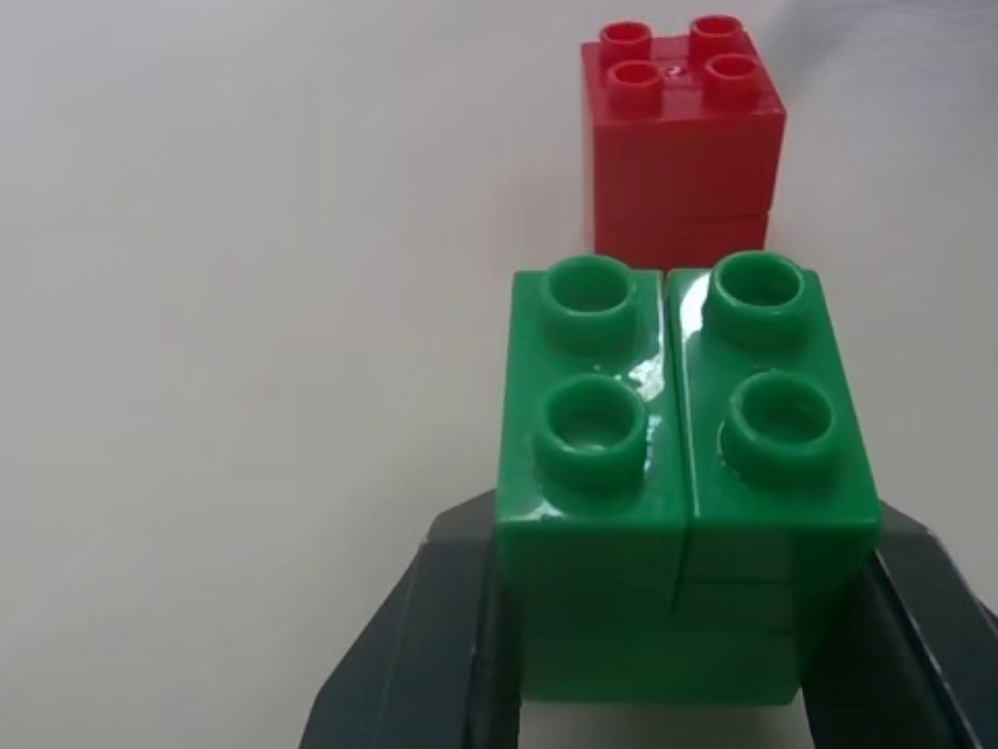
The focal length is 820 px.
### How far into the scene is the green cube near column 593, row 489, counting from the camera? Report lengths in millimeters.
71 millimeters

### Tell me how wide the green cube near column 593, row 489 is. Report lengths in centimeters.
1.6 centimeters

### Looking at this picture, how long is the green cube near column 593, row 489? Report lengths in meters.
0.038 meters

